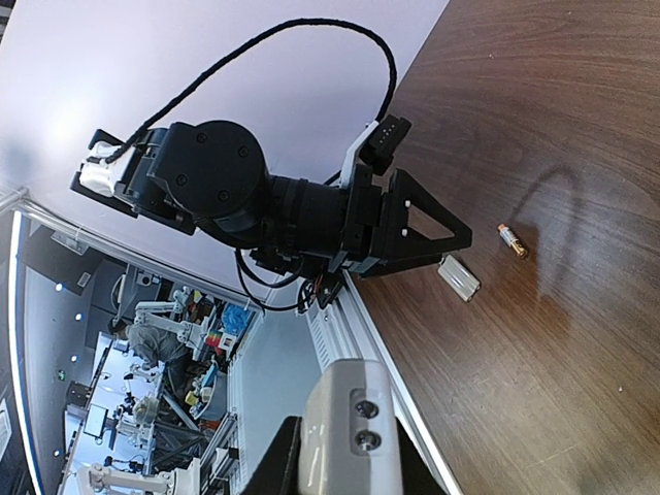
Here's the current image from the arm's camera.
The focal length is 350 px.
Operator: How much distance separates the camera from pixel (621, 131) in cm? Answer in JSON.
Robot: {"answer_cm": 22.1}
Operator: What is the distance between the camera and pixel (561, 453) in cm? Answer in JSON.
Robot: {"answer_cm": 18.1}
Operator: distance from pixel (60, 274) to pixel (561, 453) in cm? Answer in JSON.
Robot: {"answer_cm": 102.5}
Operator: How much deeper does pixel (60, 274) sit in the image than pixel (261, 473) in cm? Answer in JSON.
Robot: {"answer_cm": 64.8}
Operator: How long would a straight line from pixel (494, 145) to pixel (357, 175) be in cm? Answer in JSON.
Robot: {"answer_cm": 22.7}
